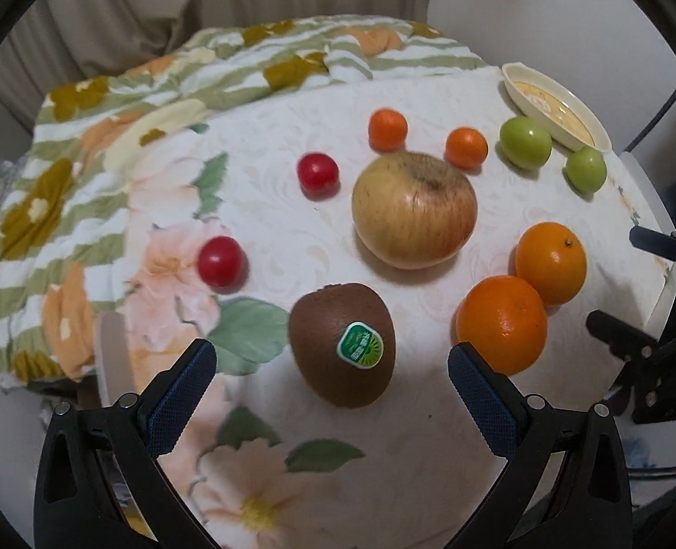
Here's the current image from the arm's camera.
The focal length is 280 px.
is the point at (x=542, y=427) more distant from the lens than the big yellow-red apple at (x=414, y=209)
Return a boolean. False
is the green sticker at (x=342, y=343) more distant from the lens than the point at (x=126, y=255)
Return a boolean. False
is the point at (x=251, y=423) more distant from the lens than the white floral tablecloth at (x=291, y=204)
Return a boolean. False
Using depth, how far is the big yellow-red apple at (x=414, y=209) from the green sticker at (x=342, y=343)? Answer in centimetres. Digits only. 6.9
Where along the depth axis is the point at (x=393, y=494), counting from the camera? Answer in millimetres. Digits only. 121
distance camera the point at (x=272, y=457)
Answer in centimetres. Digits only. 13.0
